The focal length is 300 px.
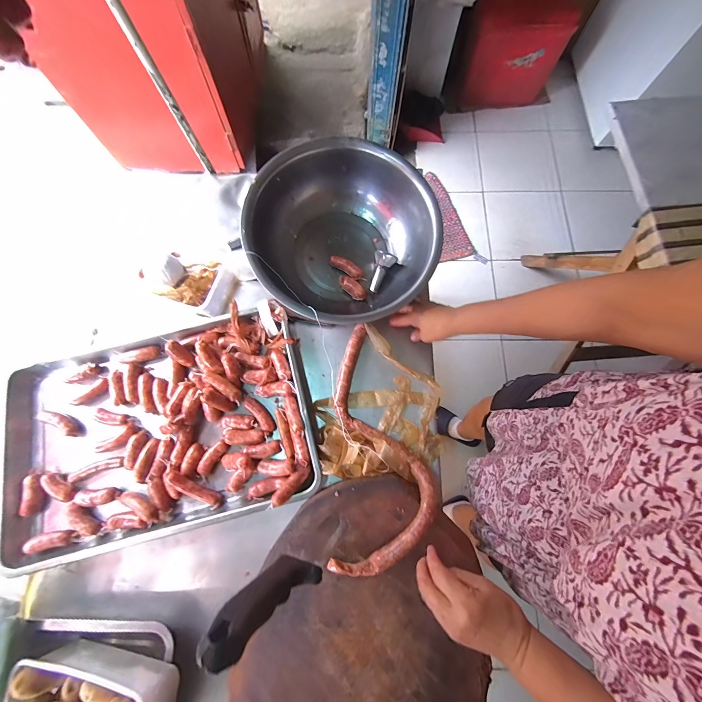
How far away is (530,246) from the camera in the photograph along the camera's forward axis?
57.01 inches

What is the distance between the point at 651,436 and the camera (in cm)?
21.5

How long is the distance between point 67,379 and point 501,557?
874mm

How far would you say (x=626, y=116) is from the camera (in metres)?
0.708

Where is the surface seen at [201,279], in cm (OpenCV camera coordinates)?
(-32.5, -15.6, 64.8)

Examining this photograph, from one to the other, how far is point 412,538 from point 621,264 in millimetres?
986

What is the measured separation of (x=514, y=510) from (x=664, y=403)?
28.5 cm

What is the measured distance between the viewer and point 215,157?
141.6 centimetres

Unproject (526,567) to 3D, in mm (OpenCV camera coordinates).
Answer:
(243, 300, 413)

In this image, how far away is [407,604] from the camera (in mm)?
454

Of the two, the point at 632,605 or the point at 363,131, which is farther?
the point at 363,131

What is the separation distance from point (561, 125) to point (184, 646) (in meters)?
2.609

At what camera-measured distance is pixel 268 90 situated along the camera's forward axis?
1.484 metres

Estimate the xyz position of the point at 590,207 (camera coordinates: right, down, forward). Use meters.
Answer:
(1.213, -0.726, 1.507)

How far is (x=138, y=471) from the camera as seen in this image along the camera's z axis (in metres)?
0.565

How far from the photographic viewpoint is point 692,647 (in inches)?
6.60

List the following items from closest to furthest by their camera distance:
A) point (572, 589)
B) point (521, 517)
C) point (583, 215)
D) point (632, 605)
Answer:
point (632, 605), point (572, 589), point (521, 517), point (583, 215)

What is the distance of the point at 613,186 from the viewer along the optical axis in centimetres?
152.7

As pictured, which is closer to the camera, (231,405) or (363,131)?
(231,405)

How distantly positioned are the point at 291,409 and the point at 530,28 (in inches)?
79.63

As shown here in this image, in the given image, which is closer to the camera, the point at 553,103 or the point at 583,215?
the point at 583,215

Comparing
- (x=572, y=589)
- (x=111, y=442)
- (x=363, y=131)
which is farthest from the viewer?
(x=363, y=131)

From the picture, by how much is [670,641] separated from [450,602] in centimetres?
22.3
